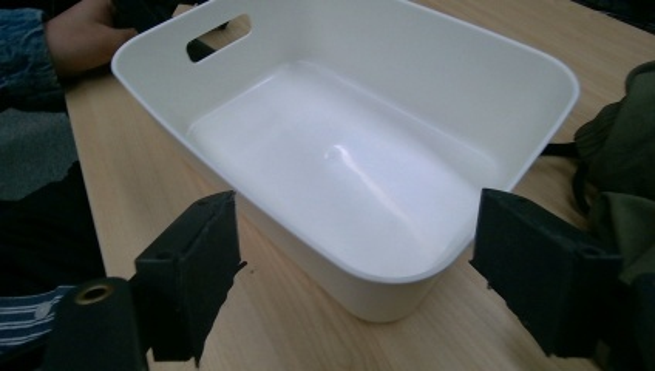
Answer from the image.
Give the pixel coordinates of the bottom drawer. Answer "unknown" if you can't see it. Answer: unknown
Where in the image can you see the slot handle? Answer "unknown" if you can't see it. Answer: (218, 37)
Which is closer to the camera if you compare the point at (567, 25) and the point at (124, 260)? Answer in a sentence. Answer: The point at (124, 260) is closer to the camera.
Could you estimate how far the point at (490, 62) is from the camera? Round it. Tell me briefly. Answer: 10 in from the camera.
